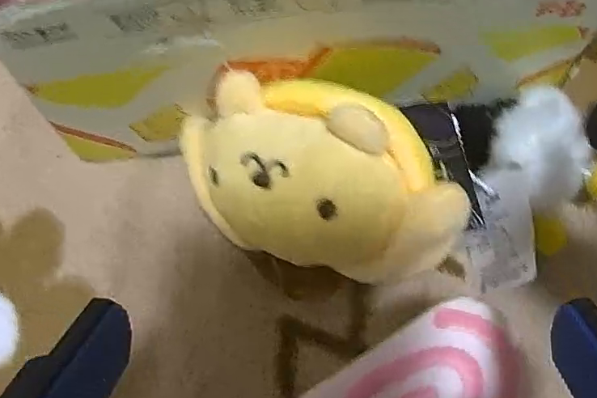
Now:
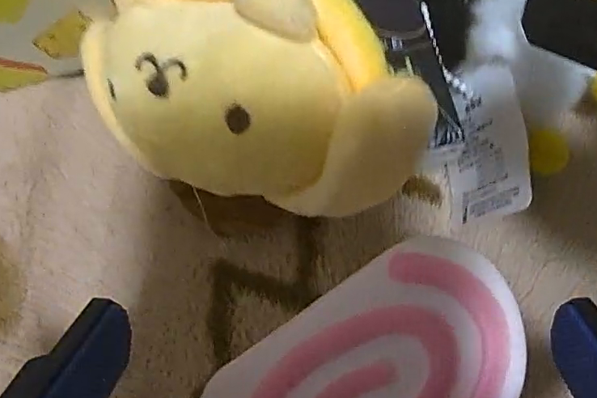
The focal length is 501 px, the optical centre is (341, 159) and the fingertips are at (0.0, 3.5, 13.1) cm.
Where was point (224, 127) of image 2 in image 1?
[315, 215]
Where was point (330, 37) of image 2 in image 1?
[396, 152]
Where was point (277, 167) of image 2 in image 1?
[349, 247]
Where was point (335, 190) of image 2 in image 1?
[391, 265]
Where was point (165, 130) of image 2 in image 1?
[262, 213]
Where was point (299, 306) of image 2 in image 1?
[352, 354]
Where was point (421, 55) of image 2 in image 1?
[455, 161]
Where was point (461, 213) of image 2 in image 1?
[480, 284]
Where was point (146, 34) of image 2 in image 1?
[249, 137]
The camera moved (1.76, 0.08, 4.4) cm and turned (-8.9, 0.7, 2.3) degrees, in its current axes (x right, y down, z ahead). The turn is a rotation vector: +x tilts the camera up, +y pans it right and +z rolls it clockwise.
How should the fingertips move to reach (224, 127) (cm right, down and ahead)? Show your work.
Match in image 1: (315, 215)
Lens distortion: small
With the camera's turn undone = (315, 215) rotated by (8.9, -0.7, -2.3) degrees = (310, 138)
Shift in x = 310 - 224 = 86 px
Pixels from centre = 310 - 341 = -31 px
Depth = (focal length * move right - pixels from centre * move ahead) / shift = (501 * 1.76 - (-31) * 4.4) / 86 = (881.76 - (-136.4)) / 86 = 1018.16 / 86 = 11.8 cm
Right of the camera = (x - centre x) * depth / focal length = (224 - 341) * 11.8 / 501 = -2.8 cm
Down from the camera = (y - centre y) * depth / focal length = (127 - 159) * 11.8 / 501 = -0.8 cm
Offset = (right, down, depth) - fingertips = (-2.8, -0.8, 11.8) - (0.0, 3.5, 13.1) = (-2.8, -4.3, -1.3) cm
Would closing now pinch that exact spot? no
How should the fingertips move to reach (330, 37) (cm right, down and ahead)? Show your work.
Match in image 1: (396, 152)
Lens distortion: small
With the camera's turn undone = (396, 152) rotated by (8.9, -0.7, -2.3) degrees = (389, 71)
Shift in x = 389 - 330 = 59 px
Pixels from centre = 389 - 341 = 48 px
Depth = (focal length * move right - pixels from centre * move ahead) / shift = (501 * 1.76 - 48 * 4.4) / 59 = (881.76 - 211.2) / 59 = 670.56 / 59 = 11.4 cm
Right of the camera = (x - centre x) * depth / focal length = (330 - 341) * 11.4 / 501 = -0.3 cm
Down from the camera = (y - centre y) * depth / focal length = (37 - 159) * 11.4 / 501 = -2.8 cm
Offset = (right, down, depth) - fingertips = (-0.3, -2.8, 11.4) - (0.0, 3.5, 13.1) = (-0.3, -6.3, -1.7) cm
Would closing now pinch that exact spot? no
